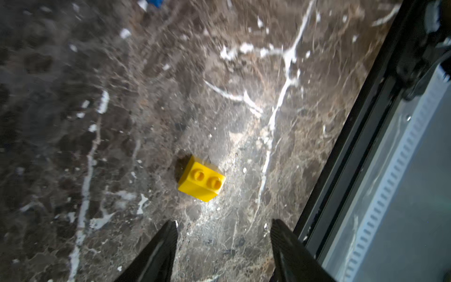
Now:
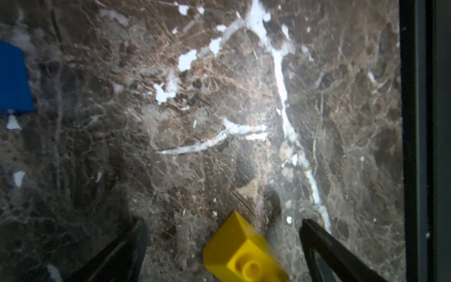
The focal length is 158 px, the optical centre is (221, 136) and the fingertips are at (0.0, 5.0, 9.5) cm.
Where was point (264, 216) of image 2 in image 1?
[233, 158]
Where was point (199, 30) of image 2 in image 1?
[261, 39]
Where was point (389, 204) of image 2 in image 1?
[297, 202]
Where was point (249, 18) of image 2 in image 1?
[286, 53]
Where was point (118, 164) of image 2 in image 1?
[180, 69]
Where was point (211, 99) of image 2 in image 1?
[245, 76]
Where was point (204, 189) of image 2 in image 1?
[213, 118]
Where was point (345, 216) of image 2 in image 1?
[272, 191]
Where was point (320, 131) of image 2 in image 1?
[286, 135]
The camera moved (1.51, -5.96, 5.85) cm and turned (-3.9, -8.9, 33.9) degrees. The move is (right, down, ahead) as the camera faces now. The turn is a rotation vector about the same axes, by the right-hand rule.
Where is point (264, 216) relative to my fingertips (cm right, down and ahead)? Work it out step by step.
Same point in image 1: (233, 158)
Lens distortion: small
With the camera's turn undone = (233, 158) rotated by (3.9, 8.9, -33.9) degrees = (264, 130)
Disparity in y = 130 - 216 = -86 px
Pixels from centre = 130 - 136 = -6 px
Depth = (focal length * move down - pixels from centre * move ahead) / disparity = (158 * (-5.96) - (-6) * 5.85) / (-86) = (-941.68 - (-35.1)) / (-86) = -906.58 / (-86) = 10.5 cm
Right of the camera: about 2.9 cm
Down from the camera: about 5.0 cm
Offset = (right, down, depth) - fingertips = (2.9, 5.0, 10.5) - (0.0, 5.0, 9.5) = (2.9, 0.0, 1.0) cm
Between the fingers? maybe
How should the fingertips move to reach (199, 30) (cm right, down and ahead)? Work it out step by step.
Same point in image 1: (261, 39)
Lens distortion: small, but non-square pixels can throw off triangulation
Estimated depth: about 9.8 cm
Right of the camera: about -1.3 cm
Down from the camera: about -6.2 cm
Offset = (right, down, depth) - fingertips = (-1.3, -6.2, 9.8) - (0.0, 5.0, 9.5) = (-1.3, -11.2, 0.3) cm
Between the fingers? no
